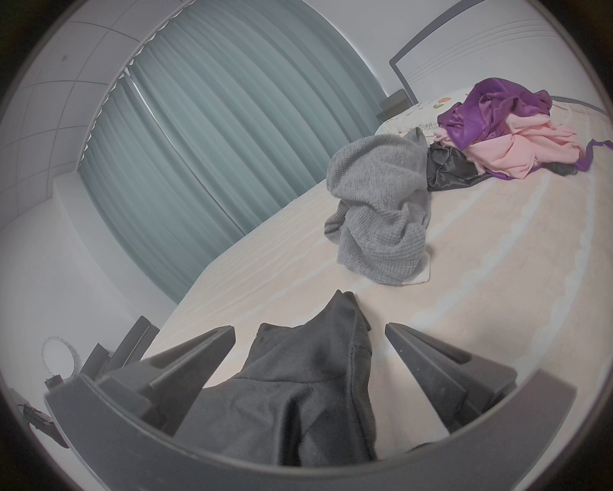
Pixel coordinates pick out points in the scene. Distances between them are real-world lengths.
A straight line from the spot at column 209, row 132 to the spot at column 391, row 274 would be 62.4 inches long.
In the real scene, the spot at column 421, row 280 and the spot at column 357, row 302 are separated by 2.6 inches, point to point.
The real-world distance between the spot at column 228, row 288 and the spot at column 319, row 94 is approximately 56.8 inches.
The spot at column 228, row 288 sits 17.4 inches from the camera.
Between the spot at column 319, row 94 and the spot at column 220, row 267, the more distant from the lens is the spot at column 319, row 94.
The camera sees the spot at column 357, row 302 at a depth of 6.3 inches.
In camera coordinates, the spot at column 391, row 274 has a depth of 5.4 inches.
